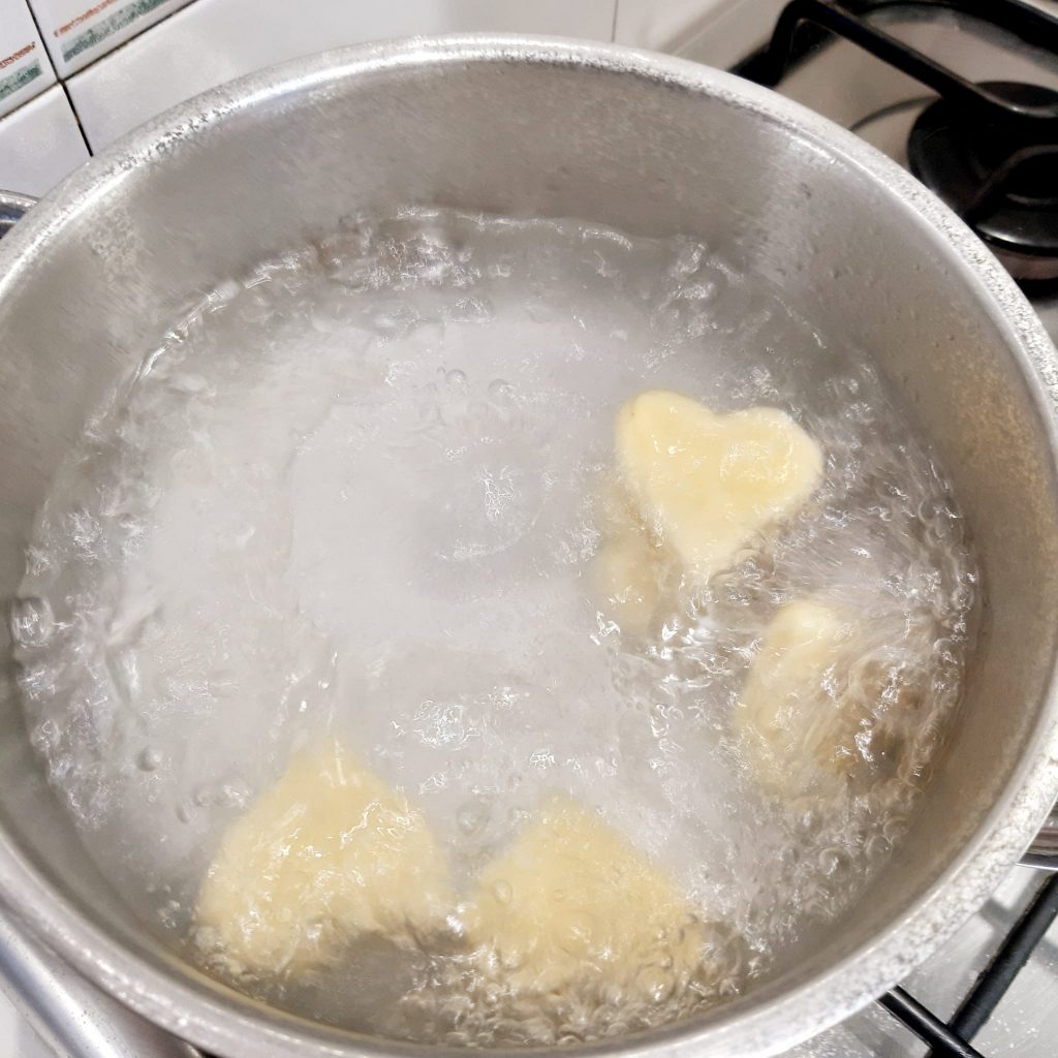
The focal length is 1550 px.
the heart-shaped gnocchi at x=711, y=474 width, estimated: 47 mm.
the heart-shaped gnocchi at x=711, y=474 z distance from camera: 364 mm.
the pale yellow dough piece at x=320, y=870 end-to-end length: 51 mm.
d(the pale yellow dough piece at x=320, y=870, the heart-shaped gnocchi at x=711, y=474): 127 mm.
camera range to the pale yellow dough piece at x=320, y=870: 320 mm.
